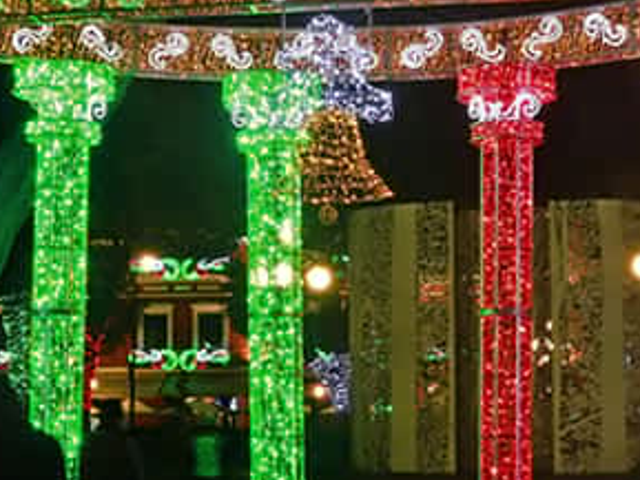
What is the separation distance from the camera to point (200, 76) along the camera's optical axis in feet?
49.7

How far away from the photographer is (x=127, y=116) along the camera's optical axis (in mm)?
21721

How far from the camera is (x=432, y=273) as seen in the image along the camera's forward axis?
2533cm

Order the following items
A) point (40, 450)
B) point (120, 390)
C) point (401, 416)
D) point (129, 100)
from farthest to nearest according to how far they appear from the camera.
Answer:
point (120, 390) > point (401, 416) > point (129, 100) > point (40, 450)

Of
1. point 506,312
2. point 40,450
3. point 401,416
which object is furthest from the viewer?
point 401,416

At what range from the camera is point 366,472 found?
26.1m

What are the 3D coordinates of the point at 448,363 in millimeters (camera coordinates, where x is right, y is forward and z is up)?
(1943, 25410, -1876)

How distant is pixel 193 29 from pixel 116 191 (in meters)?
8.48

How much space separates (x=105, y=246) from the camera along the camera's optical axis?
93.0ft

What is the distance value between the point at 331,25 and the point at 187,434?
9.71 meters

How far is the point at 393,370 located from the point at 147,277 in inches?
807

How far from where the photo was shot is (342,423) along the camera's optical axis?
28.6m

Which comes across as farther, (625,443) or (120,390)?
(120,390)

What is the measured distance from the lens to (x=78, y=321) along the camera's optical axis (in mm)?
14211

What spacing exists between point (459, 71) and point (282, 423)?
11.3 ft

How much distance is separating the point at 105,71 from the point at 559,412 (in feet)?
40.1

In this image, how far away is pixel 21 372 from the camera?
31.6 m

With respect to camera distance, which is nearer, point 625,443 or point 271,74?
point 271,74

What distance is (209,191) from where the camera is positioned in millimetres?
23197

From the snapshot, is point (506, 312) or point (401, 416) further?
point (401, 416)

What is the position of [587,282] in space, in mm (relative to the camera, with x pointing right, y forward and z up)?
(3939, 24693, -618)

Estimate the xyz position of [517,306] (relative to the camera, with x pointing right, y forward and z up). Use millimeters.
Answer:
(1647, 14034, -555)

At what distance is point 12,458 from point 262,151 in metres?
8.88
